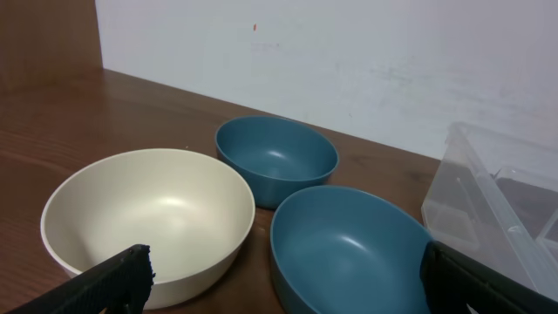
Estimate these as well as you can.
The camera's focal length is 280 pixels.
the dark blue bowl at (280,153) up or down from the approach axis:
down
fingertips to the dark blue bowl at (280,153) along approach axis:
35.0cm
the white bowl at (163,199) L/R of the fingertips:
left
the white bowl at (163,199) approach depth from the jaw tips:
19.9cm
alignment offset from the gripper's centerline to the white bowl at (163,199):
left: 13.4cm / down: 11.3cm
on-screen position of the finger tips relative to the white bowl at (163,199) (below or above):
below
